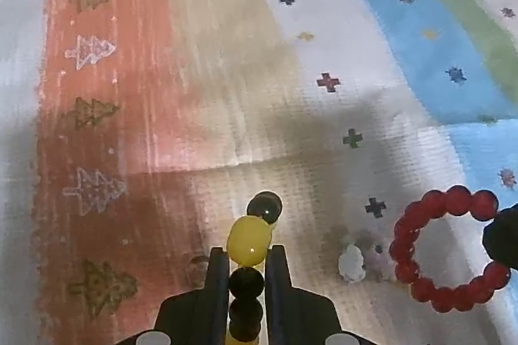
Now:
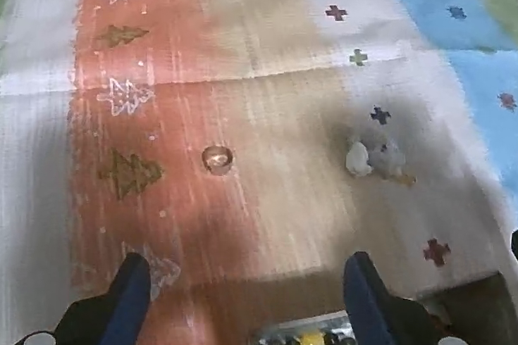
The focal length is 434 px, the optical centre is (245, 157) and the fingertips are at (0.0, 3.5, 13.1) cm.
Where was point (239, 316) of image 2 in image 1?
out of view
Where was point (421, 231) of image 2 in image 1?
[416, 340]
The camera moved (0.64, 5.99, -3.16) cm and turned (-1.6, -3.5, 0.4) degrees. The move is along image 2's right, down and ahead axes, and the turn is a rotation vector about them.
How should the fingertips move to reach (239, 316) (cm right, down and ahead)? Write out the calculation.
Same point in image 1: out of view, so can't triangulate
Depth ≈ 23.8 cm
Right of the camera ≈ -0.4 cm
Down from the camera ≈ 9.2 cm
Offset = (right, down, depth) - fingertips = (-0.4, 9.2, 23.8) - (0.0, 3.5, 13.1) = (-0.4, 5.7, 10.7) cm
Would closing now pinch that exact spot? no
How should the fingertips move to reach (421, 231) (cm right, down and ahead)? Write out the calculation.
Same point in image 1: (416, 340)
Lens distortion: too large to triangulate
Depth ≈ 27.7 cm
Right of the camera ≈ 12.0 cm
Down from the camera ≈ 5.1 cm
Offset = (right, down, depth) - fingertips = (12.0, 5.1, 27.7) - (0.0, 3.5, 13.1) = (12.0, 1.6, 14.6) cm
Would closing now pinch that exact spot? no
